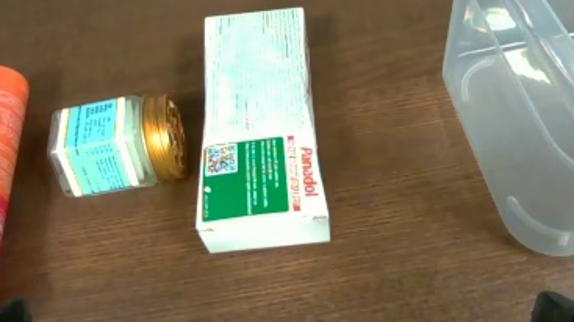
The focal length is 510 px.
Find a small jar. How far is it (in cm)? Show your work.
Pixel: (116, 139)
Edges: (109, 100), (123, 190)
Apparent size = sqrt((123 - 109)^2 + (190 - 100)^2) = 91 px
Real size: about 4.0 cm
Distance from the camera = focal length * real size / apparent size = 510 * 4.0 / 91 = 22.4 cm
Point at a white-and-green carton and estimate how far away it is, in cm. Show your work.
Pixel: (261, 197)
Edges: (203, 136), (314, 124)
Apparent size = sqrt((314 - 203)^2 + (136 - 124)^2) = 112 px
Real size: about 4.8 cm
Distance from the camera = focal length * real size / apparent size = 510 * 4.8 / 112 = 21.9 cm
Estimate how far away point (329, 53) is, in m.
0.278
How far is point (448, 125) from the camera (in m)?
0.243
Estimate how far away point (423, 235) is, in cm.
21.3
